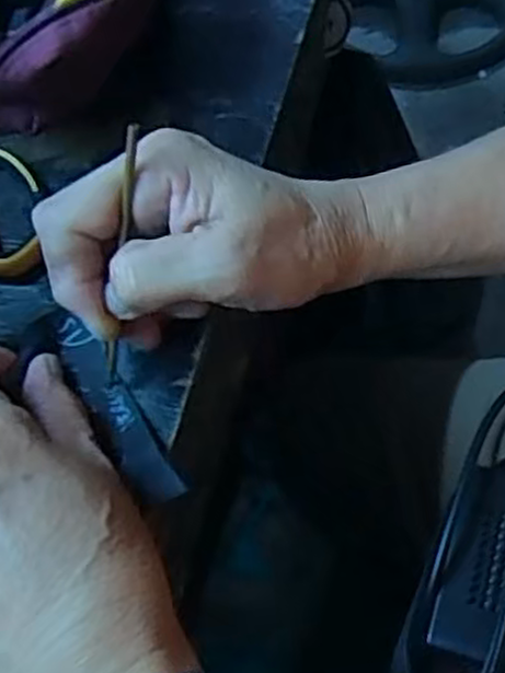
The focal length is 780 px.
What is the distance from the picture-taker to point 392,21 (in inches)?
56.75

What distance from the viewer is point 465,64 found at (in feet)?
4.608

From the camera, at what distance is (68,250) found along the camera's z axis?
273 mm

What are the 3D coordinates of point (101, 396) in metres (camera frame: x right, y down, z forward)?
(-0.055, 0.023, 0.318)

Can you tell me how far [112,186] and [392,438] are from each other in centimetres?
78.1

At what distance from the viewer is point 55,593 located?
240 mm

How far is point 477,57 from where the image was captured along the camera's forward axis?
140.6 cm

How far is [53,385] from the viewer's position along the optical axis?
30.3cm

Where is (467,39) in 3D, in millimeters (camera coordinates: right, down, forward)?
(406, -558, 1423)

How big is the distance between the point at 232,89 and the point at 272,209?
149 millimetres

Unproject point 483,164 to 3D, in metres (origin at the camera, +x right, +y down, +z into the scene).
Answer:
(0.094, -0.070, 0.307)

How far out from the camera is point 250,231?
0.867 feet

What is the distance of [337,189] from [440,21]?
50.91 inches

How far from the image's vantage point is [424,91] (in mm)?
1392

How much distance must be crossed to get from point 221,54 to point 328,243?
174 millimetres

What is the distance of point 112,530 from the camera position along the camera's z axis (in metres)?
0.252
